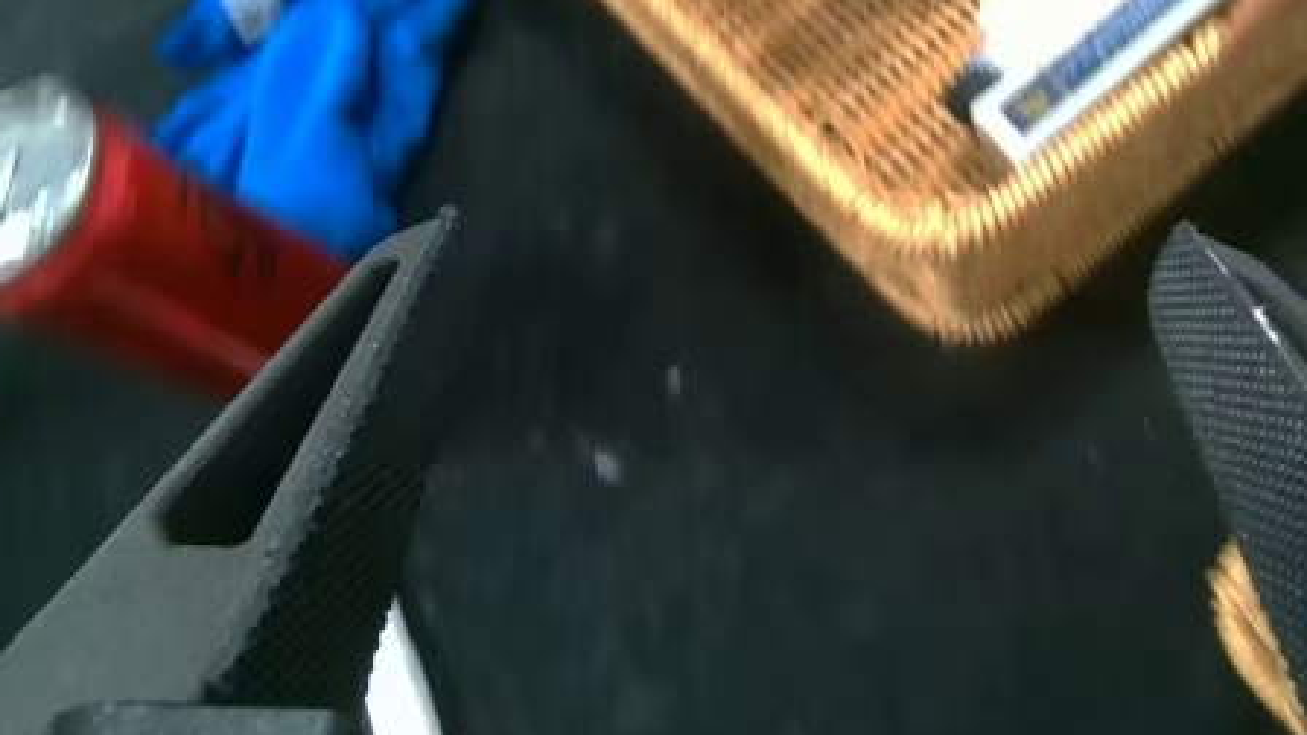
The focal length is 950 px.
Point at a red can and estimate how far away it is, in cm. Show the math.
Location: (77, 234)
Endpoints: (66, 333), (172, 165)
Apparent span = √((172 − 66)² + (333 − 165)²) = 199 px
True span ≈ 4.8 cm
Depth = focal length × true span / apparent span = 950 × 4.8 / 199 = 22.9 cm
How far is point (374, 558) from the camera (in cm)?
9.4
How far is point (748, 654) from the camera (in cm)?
26.6
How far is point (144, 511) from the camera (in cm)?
8.0
